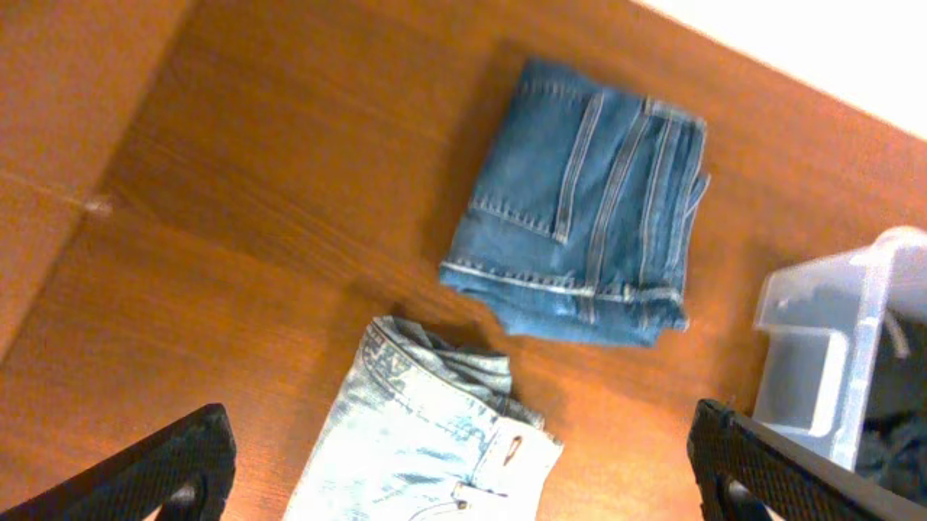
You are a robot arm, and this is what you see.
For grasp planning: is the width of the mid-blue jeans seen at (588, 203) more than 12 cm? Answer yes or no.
Yes.
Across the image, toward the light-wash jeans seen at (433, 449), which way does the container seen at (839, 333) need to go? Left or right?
Left.
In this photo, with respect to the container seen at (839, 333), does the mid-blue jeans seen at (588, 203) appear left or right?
Left.
